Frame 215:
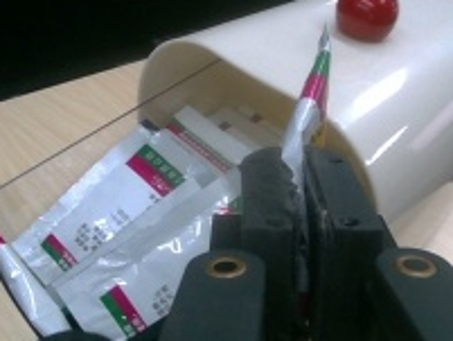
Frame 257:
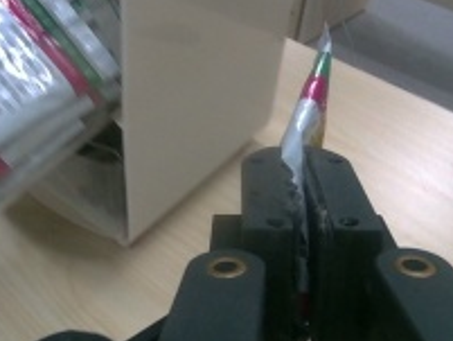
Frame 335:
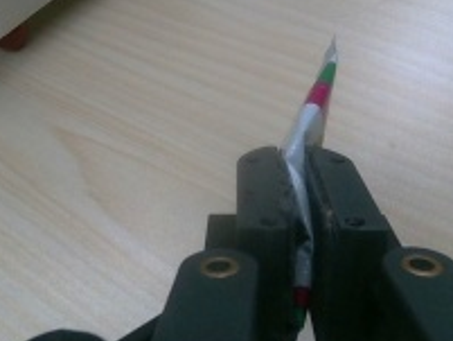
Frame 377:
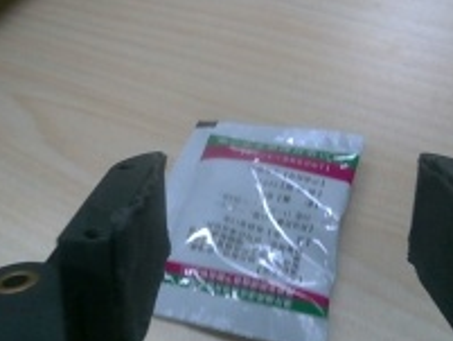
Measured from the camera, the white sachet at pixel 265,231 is 17 cm away.
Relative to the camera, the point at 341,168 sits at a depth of 18 cm.
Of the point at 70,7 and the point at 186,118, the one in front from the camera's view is the point at 186,118.
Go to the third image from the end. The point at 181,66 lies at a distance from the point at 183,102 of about 2 cm.
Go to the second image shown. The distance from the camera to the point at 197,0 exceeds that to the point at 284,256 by 15 cm.
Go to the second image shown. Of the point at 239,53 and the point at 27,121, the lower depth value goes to the point at 27,121.
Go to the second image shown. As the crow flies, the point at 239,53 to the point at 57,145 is 12 cm.
